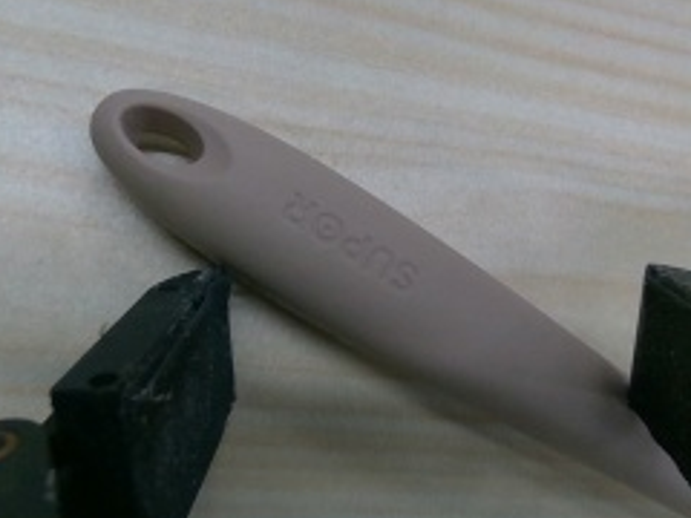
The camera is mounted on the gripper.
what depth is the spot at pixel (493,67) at 12.5 centimetres.
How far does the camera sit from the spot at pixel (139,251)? 10.7 centimetres.
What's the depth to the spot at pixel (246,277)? 9.1 centimetres.
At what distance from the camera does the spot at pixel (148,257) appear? 10.7 centimetres.
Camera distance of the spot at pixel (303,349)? 11.1 centimetres.
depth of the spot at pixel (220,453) 10.6 centimetres.
